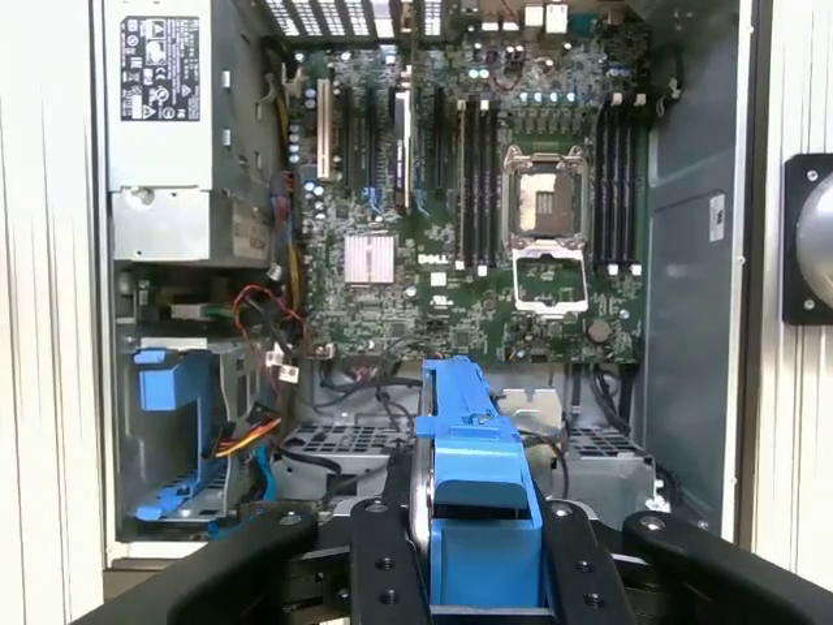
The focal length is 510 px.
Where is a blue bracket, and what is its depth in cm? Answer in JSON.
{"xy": [484, 560], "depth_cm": 9.3}
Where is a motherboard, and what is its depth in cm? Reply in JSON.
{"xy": [470, 169], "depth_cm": 45.5}
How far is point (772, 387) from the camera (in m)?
0.489
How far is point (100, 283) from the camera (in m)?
0.324
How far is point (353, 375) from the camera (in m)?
0.476
